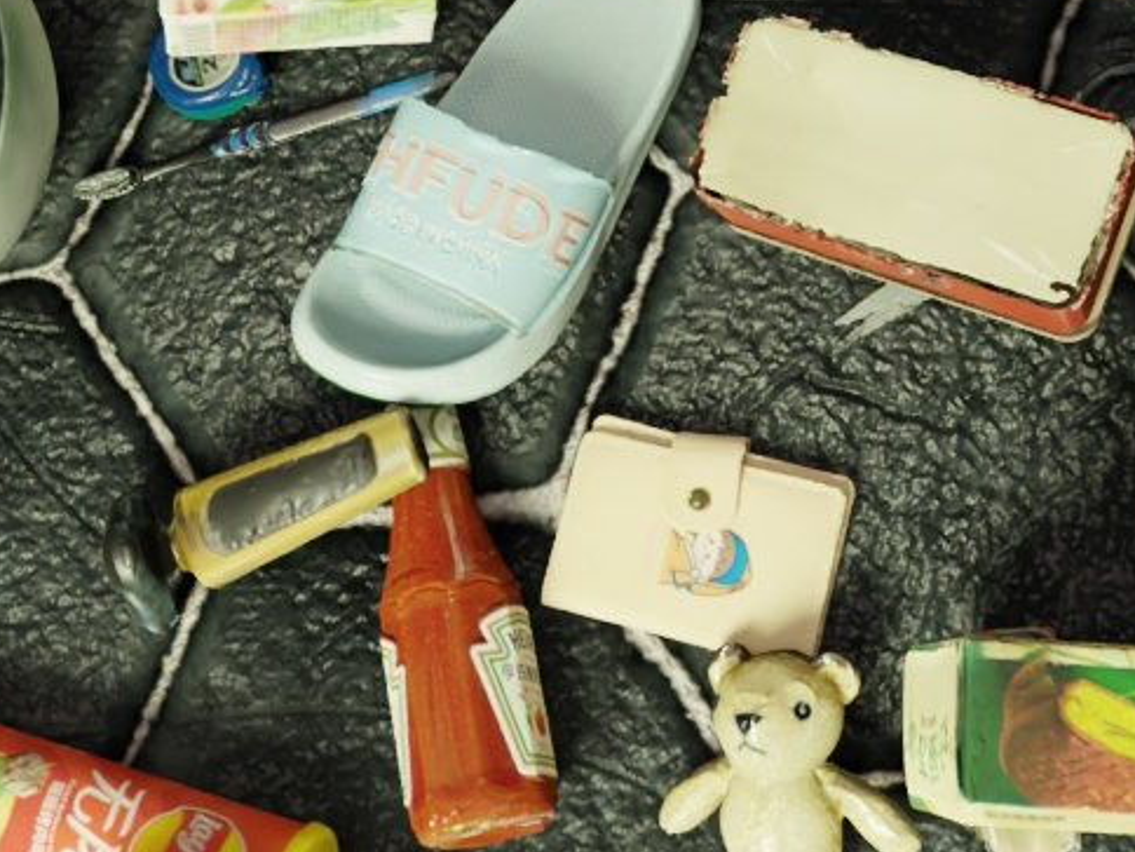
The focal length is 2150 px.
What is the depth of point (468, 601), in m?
0.857
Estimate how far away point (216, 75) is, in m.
0.979
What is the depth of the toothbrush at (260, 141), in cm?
98.1
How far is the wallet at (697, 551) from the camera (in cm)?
88.6
